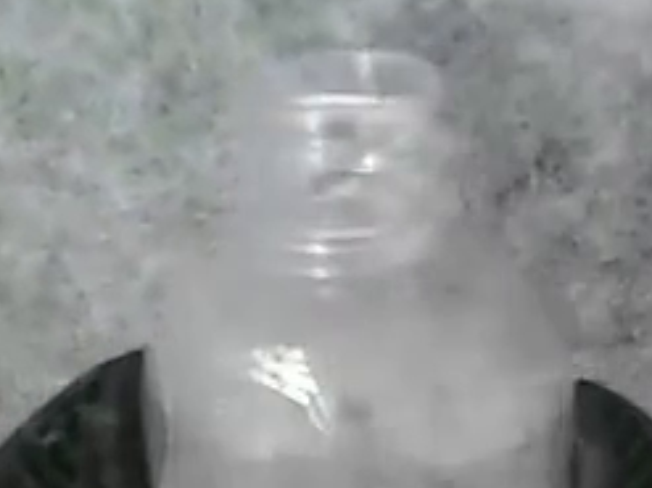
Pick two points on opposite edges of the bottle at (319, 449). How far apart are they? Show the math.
Real size ~ 4.3 cm
Opposite edges: (164, 449), (566, 449)
Apparent size = 566 - 164 = 402 px
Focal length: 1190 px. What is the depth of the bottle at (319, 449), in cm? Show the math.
Distance from the camera = focal length * real size / apparent size = 1190 * 4.3 / 402 = 12.7 cm
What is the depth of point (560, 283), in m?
0.136
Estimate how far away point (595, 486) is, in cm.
11.5
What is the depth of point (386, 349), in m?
0.126
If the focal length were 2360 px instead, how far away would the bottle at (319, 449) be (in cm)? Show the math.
Distance from the camera = focal length * real size / apparent size = 2360 * 4.3 / 402 = 25.2 cm
